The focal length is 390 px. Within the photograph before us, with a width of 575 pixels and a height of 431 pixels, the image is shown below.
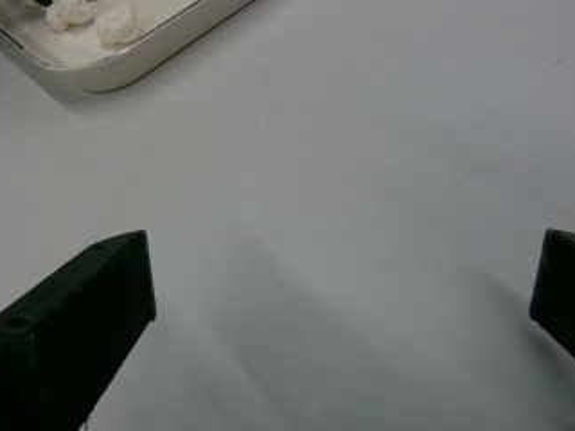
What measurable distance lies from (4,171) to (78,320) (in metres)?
0.14

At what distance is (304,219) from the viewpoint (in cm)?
12.7

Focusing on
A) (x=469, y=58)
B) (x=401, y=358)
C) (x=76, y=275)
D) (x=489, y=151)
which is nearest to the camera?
(x=76, y=275)

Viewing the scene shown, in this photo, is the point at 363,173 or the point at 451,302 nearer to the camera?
the point at 451,302

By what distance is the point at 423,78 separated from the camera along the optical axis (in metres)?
0.15

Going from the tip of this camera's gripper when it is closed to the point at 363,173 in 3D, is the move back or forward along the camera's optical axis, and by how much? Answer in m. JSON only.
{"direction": "forward", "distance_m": 0.021}

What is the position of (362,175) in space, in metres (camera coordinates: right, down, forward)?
(0.026, -0.014, 0.133)

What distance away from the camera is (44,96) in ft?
0.64

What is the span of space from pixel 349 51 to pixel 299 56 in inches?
0.89

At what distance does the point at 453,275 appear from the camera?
0.11 m

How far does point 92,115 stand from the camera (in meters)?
0.18

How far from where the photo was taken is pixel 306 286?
0.11m

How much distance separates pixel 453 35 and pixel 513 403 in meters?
0.15

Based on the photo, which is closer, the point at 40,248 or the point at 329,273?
the point at 329,273

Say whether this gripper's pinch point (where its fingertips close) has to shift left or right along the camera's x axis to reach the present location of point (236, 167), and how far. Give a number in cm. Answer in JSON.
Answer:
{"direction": "left", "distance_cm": 3.3}

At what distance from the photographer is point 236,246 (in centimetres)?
12.6

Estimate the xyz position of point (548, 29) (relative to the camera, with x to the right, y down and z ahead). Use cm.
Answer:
(11.0, -7.8, 15.8)

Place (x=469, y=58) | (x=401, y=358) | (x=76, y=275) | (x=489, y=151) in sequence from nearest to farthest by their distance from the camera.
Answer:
1. (x=76, y=275)
2. (x=401, y=358)
3. (x=489, y=151)
4. (x=469, y=58)

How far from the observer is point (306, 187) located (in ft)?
0.44

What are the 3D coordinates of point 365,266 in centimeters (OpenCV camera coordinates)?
(2.3, 1.5, 11.4)

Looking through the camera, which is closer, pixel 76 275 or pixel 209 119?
pixel 76 275

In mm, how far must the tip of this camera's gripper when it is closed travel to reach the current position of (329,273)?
11

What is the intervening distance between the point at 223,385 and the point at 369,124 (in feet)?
0.33

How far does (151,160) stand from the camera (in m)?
0.15

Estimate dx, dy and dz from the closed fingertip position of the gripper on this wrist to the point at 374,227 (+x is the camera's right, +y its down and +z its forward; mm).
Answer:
(13, -3, 9)

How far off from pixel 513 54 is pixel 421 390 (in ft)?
0.45

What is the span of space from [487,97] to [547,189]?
4.5cm
